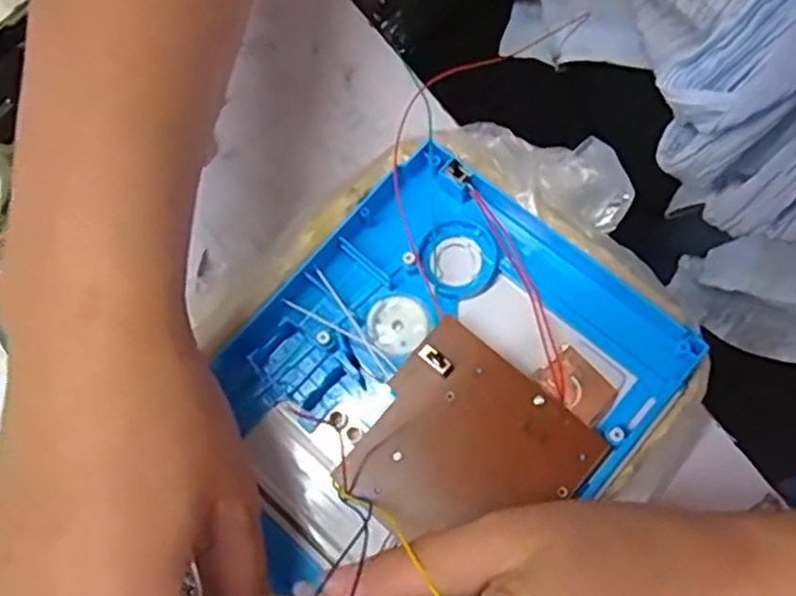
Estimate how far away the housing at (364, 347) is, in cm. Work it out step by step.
Endpoints: (303, 539), (621, 246)
Real span: about 15.8 cm
Span in pixels = sqrt((621 - 303)^2 + (539 - 246)^2) = 432 px
Focal length: about 710 px
Depth = focal length * real span / span in pixels = 710 * 15.8 / 432 = 26.0 cm
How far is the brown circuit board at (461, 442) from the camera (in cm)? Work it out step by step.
Endpoints: (408, 357), (572, 495)
Real span: about 7.5 cm
Span in pixels = sqrt((572 - 408)^2 + (495 - 357)^2) = 214 px
Depth = focal length * real span / span in pixels = 710 * 7.5 / 214 = 24.9 cm
